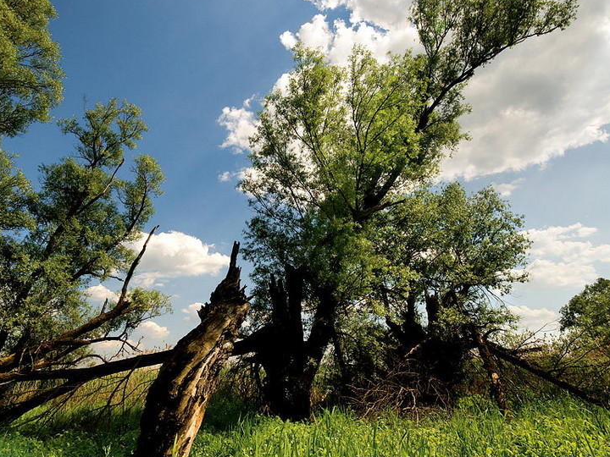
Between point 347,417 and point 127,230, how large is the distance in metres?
13.0

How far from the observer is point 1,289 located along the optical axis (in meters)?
12.2

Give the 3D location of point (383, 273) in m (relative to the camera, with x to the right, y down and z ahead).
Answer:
(2.31, 1.32, 10.60)

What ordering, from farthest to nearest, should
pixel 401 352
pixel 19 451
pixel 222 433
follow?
pixel 401 352 > pixel 222 433 > pixel 19 451

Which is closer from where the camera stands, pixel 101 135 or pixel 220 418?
pixel 220 418

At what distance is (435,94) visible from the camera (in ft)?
49.6

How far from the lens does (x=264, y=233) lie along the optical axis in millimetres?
11519

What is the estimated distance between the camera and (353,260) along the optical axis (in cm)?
967

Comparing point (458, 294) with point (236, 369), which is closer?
point (236, 369)

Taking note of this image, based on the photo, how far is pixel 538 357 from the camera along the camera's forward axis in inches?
400

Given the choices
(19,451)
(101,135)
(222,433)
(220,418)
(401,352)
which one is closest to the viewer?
(19,451)

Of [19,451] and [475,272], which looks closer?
[19,451]

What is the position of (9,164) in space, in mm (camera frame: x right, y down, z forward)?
(-12668, -2767, 13872)

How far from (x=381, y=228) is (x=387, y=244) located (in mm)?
954

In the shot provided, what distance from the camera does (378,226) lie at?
40.5 feet

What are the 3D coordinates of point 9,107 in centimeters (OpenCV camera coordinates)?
(-1200, -496, 1302)

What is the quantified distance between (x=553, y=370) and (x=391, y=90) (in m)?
8.73

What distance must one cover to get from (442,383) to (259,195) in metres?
8.24

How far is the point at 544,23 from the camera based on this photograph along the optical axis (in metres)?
15.7

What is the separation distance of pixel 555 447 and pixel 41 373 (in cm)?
908

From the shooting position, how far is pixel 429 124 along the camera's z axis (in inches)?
575

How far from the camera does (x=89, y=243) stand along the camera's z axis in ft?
49.1

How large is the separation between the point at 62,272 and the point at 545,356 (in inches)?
631
